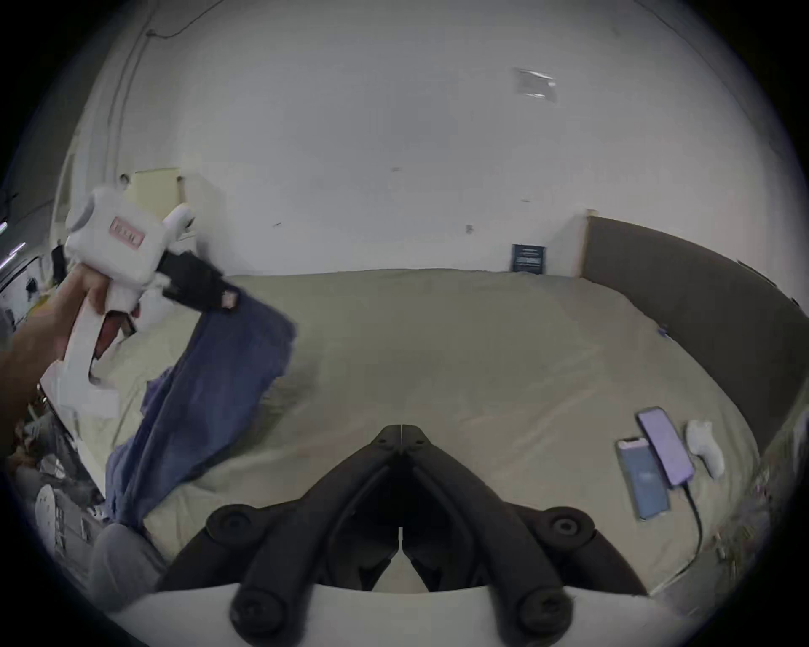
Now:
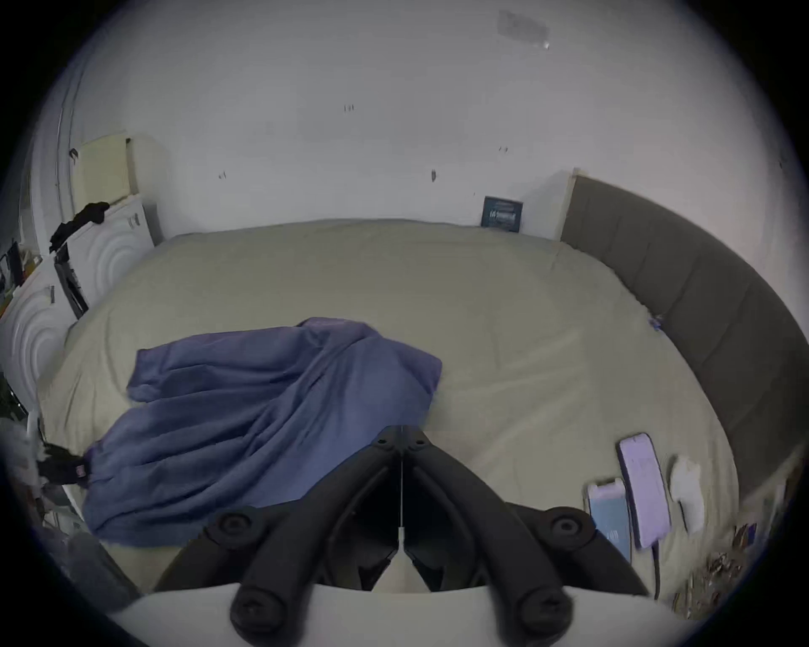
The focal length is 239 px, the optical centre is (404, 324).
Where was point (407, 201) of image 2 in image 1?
[447, 251]
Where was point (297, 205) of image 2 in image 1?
[350, 254]
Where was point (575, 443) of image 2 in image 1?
[602, 417]
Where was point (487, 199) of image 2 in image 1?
[514, 246]
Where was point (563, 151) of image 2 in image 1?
[575, 195]
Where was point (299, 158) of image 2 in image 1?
[352, 212]
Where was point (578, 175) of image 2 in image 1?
[591, 216]
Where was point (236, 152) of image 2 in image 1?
[293, 202]
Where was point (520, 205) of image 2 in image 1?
[543, 249]
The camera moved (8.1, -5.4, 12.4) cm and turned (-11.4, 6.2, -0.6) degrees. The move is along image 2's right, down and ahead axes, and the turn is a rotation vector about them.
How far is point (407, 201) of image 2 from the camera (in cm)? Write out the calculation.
Match in image 1: (447, 251)
Lens distortion: too large to triangulate
Depth ~ 89.3 cm
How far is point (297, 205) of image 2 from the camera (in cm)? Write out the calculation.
Match in image 1: (350, 254)
Lens distortion: too large to triangulate
Depth ~ 89.3 cm
